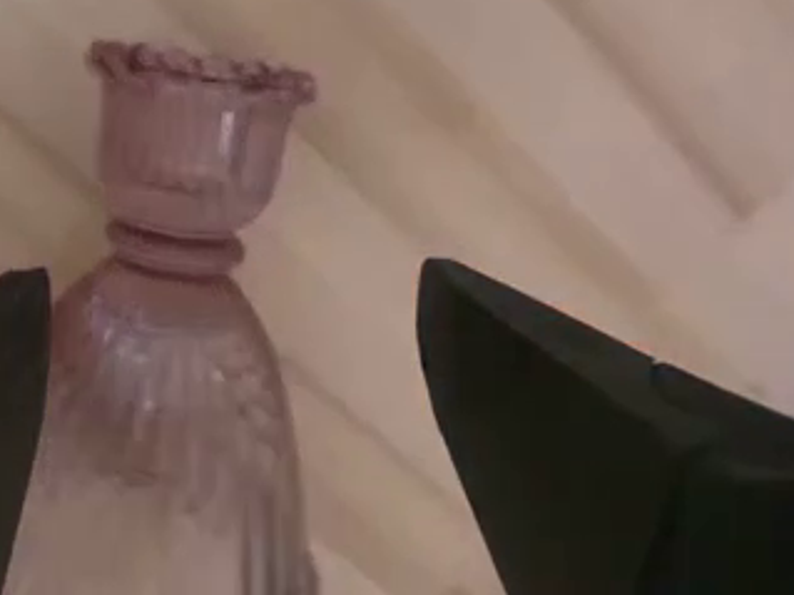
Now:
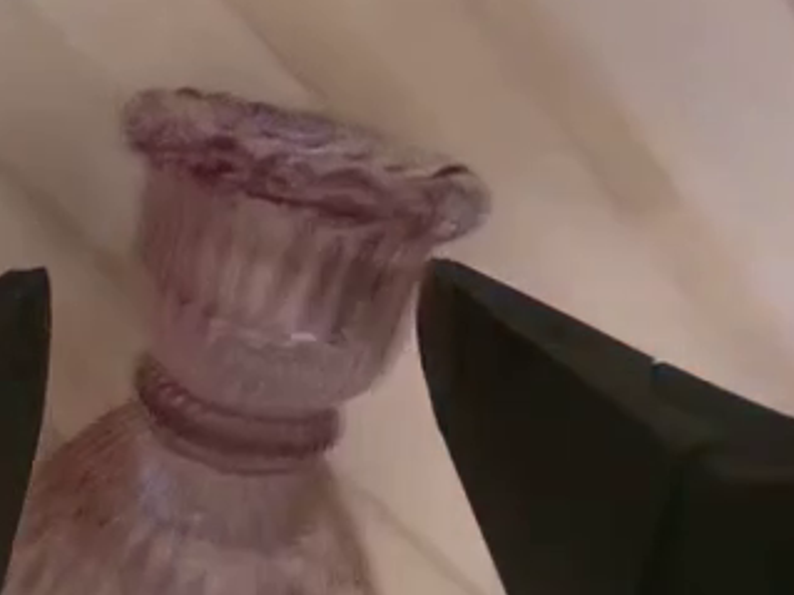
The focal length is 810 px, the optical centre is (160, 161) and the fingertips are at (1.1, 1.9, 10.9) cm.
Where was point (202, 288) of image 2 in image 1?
[141, 156]
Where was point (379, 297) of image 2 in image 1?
[261, 148]
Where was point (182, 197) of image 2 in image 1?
[125, 101]
